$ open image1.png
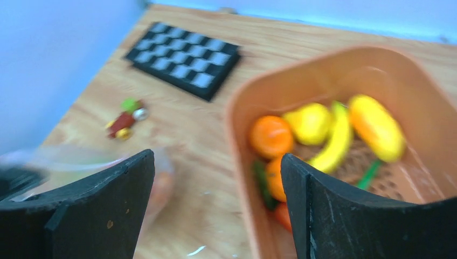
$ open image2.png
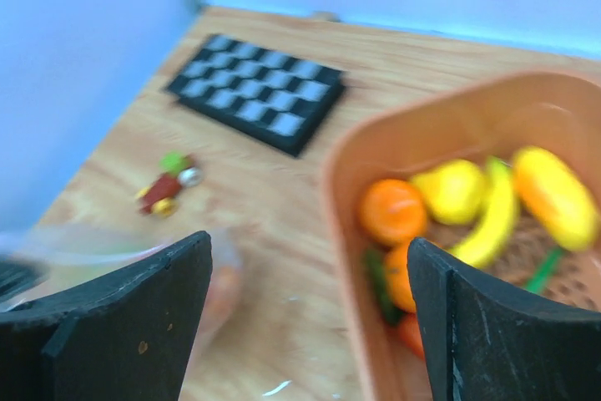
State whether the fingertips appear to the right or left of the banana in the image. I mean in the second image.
left
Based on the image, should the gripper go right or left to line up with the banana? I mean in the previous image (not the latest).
right
